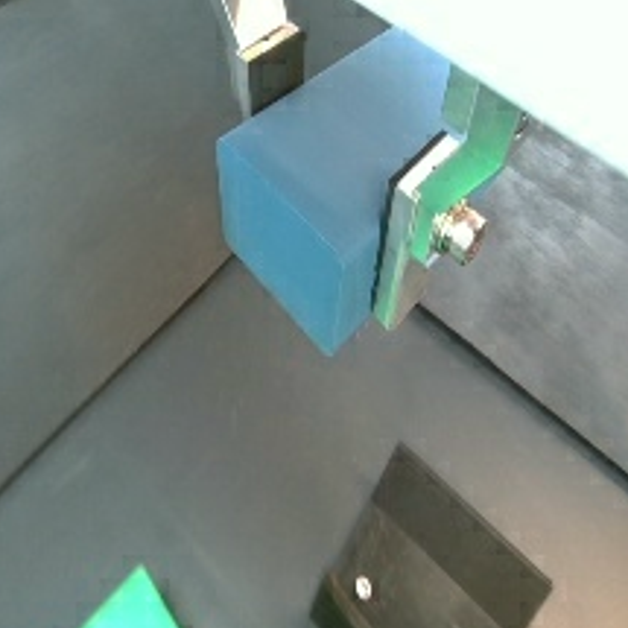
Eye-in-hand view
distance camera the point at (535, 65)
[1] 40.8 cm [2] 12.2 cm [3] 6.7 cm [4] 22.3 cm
3
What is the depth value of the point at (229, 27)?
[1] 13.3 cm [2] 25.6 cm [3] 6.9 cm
1
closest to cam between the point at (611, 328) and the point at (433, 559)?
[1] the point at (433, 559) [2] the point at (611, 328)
1
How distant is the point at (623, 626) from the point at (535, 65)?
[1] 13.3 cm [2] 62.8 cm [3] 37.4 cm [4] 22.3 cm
3
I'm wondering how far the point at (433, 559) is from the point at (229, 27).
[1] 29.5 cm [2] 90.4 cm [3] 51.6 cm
1
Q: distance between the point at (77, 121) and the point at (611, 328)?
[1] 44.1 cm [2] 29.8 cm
1
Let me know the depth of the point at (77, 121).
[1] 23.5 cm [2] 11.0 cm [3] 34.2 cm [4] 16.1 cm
3
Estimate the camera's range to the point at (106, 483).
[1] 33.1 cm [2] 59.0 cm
1
